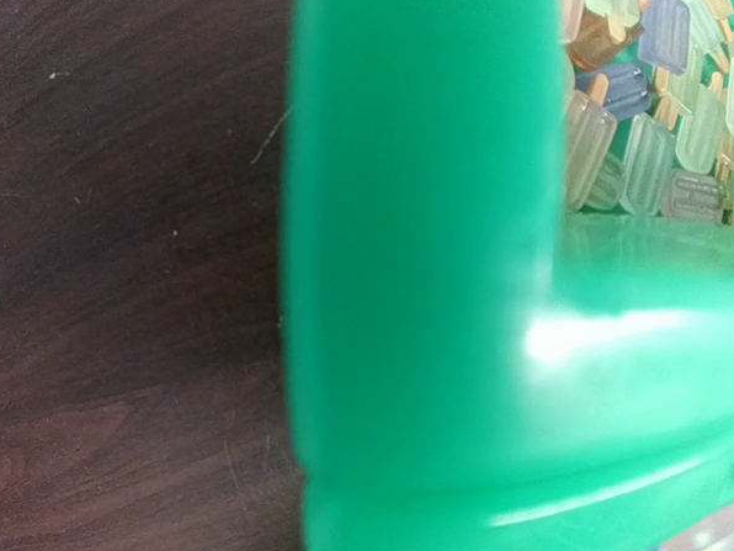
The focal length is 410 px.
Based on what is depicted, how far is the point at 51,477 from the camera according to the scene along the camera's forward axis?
140 millimetres

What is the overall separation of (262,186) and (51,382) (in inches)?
4.84

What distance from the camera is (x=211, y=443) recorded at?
14.7 centimetres

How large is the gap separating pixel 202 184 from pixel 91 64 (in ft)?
0.24

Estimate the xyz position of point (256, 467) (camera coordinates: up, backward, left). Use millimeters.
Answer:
(-77, -150, 44)

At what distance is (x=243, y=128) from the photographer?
0.14 meters

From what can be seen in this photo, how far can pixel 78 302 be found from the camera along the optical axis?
5.30 inches

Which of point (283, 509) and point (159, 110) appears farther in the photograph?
point (283, 509)

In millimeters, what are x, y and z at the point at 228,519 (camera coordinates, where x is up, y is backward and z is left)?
(-105, -152, 60)

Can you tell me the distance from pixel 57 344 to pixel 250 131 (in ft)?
0.38

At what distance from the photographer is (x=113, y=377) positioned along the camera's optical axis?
0.458 feet

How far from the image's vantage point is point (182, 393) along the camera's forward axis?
0.471 ft

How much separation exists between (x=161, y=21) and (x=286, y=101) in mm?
63

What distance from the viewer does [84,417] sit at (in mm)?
139

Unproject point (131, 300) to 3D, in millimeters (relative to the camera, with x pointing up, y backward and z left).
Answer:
(-9, -137, 88)

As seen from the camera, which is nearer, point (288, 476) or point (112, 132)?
point (112, 132)

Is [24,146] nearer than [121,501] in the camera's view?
Yes

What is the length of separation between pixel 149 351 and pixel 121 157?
0.242ft

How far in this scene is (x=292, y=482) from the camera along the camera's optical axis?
0.15 metres

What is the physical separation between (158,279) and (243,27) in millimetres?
98

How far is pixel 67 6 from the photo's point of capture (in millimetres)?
119
